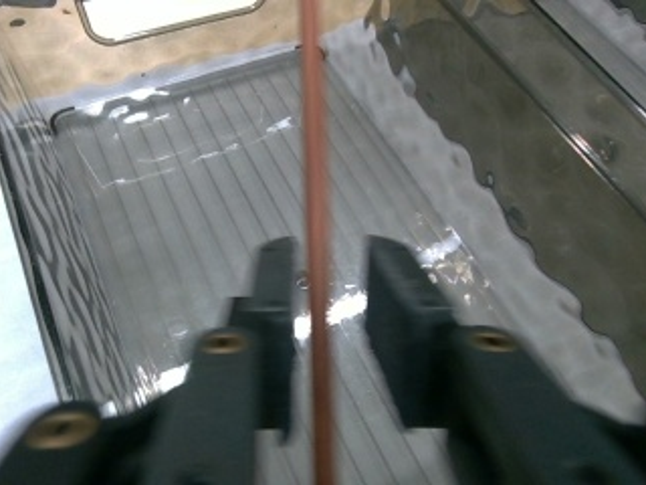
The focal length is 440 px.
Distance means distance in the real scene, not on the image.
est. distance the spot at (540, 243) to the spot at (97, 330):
154 mm.
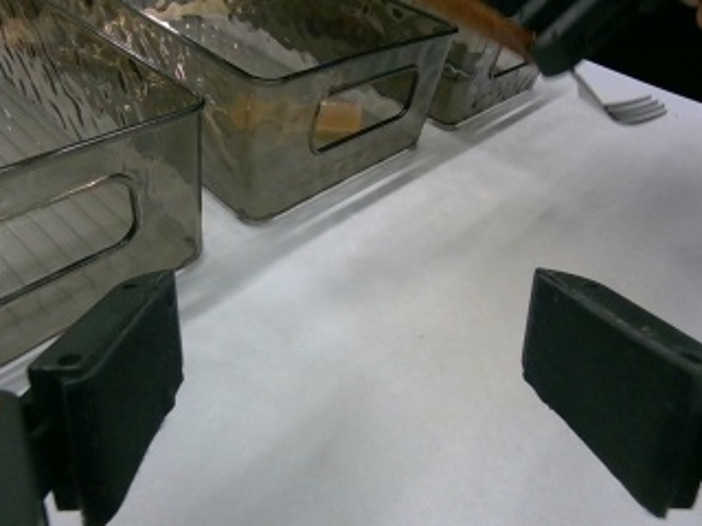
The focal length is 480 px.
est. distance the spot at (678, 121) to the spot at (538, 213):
252 mm.
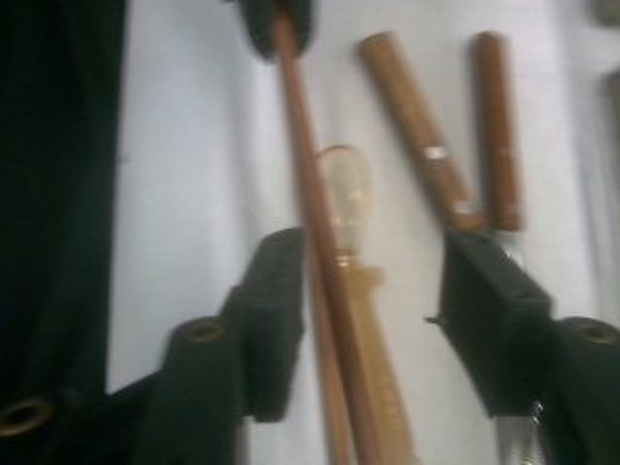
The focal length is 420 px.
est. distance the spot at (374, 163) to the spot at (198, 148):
76 mm.
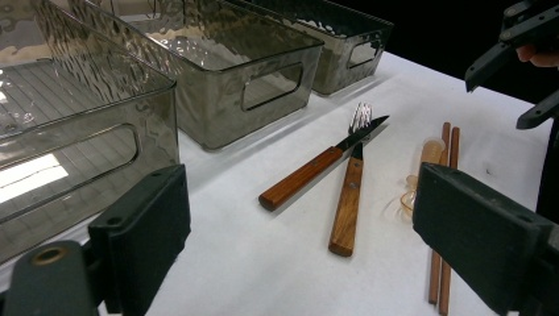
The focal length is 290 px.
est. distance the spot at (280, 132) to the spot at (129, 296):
242 mm.
